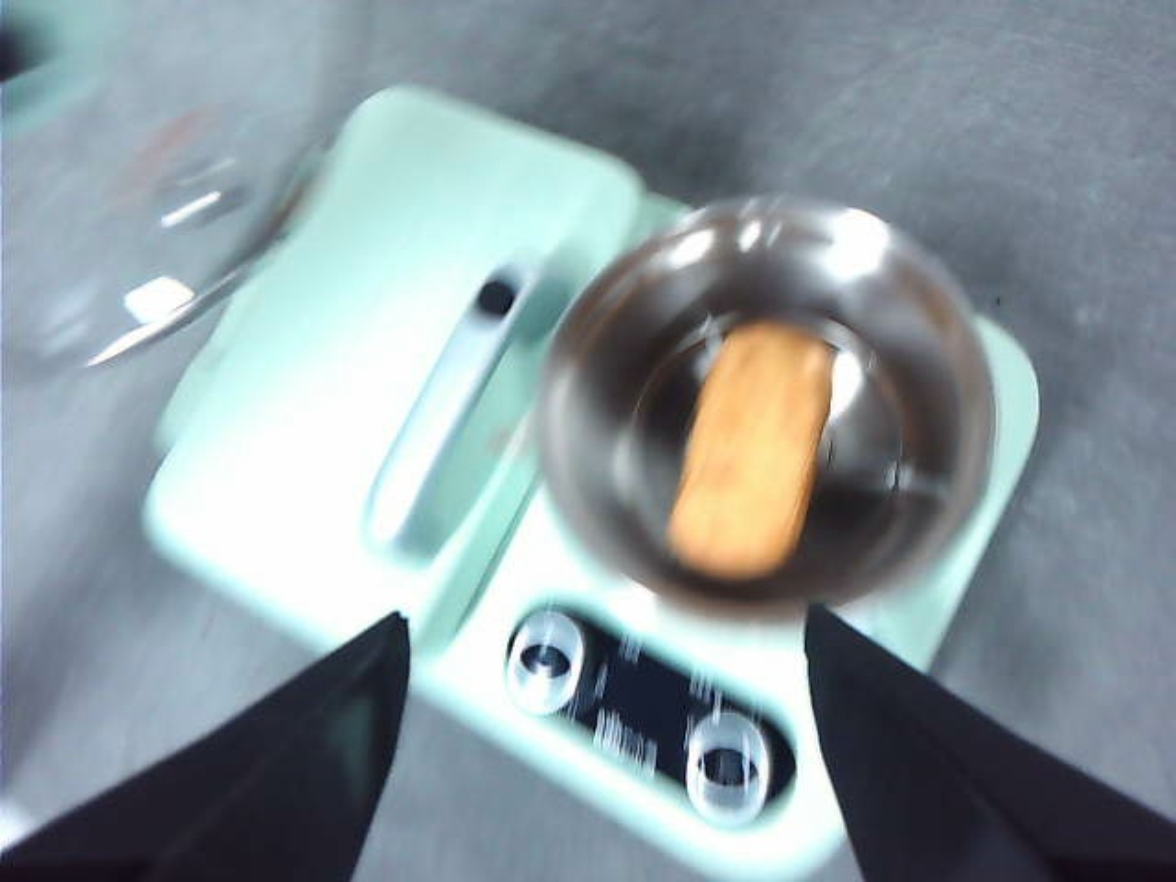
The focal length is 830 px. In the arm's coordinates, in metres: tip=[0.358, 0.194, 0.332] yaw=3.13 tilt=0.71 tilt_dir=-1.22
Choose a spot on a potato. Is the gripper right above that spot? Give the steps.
Potato: pixel (752, 447)
Going straight down, the gripper lands at: (769, 666)
Gap right in the picture ≈ 0.007 m, after correcting for the viewing angle (in raw pixels, the point is left of the landing spot)
Gap up in the picture ≈ 0.070 m
Picture right, in the arm's axes = (cos(yaw), sin(yaw)) = (cos(3.13), sin(3.13)) = (-1.000, 0.012)
Picture up, in the arm's axes = (-sin(yaw), cos(yaw)) = (-0.012, -1.000)
Move = gap right * picture right + gap up * picture up = 0.007 * (-1.000, 0.012) + 0.070 * (-0.012, -1.000) = (-0.008, -0.070) m
Target = tip + move = (0.358, 0.194) + (-0.008, -0.070) = (0.350, 0.124) m
Distance to move = sqrt((-0.008)^2 + (-0.070)^2) = 0.070 m
Lined up (within 0.02 m)? 0.070 >= 0.02, so no
